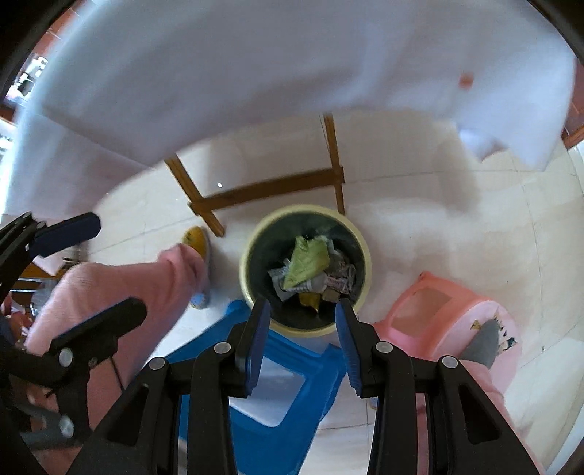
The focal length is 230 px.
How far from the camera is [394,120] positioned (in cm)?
57.8

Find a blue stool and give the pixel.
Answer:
[276,395]

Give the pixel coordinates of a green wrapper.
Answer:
[307, 261]

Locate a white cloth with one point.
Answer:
(255, 73)

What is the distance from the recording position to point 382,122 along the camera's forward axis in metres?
0.583

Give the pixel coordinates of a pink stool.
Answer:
(437, 310)
